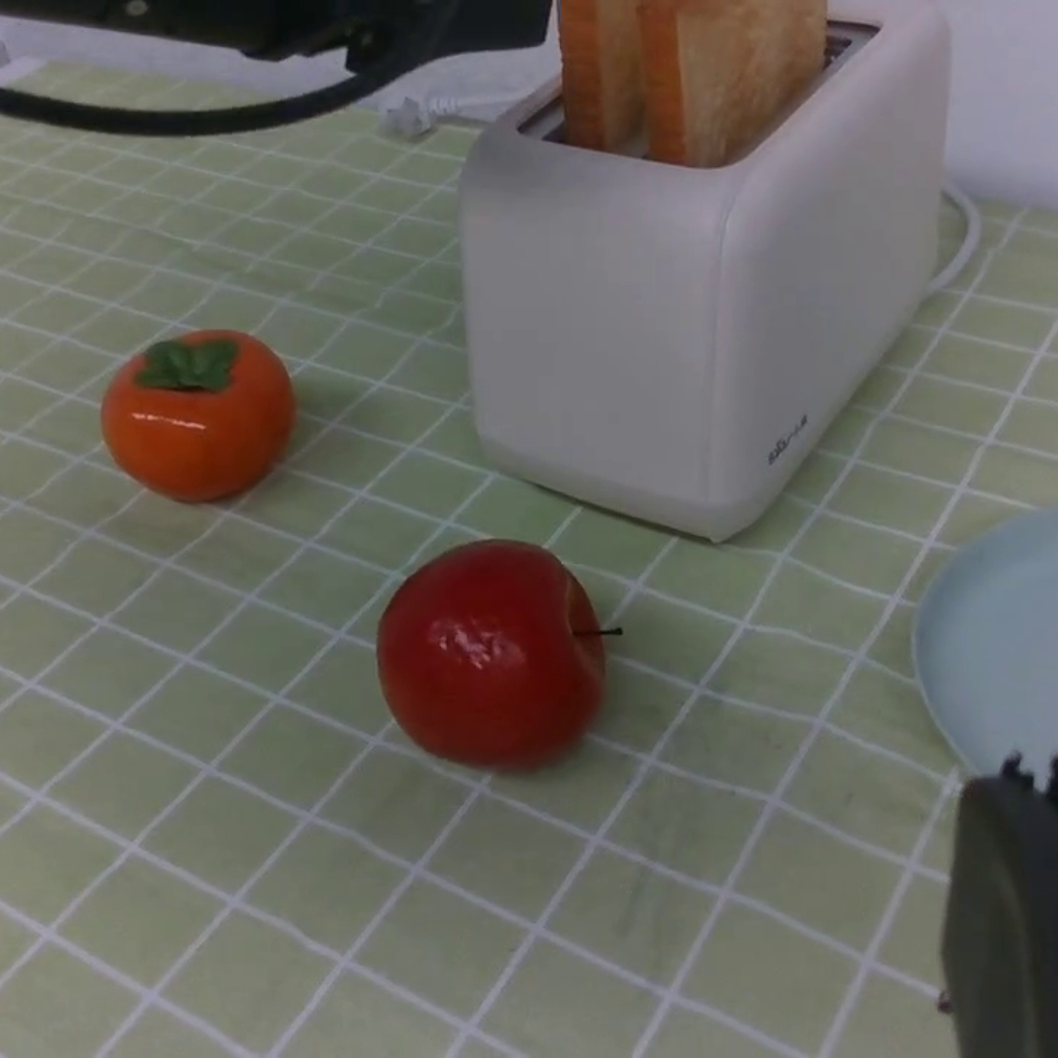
The width across the orange persimmon works out to 0.087 metres.
In reality, the red apple seen at <494, 656> is 0.081 metres wide.
Between the toasted bread seen at <591, 85> and the orange persimmon, the nearer to the camera turns out to be the toasted bread.
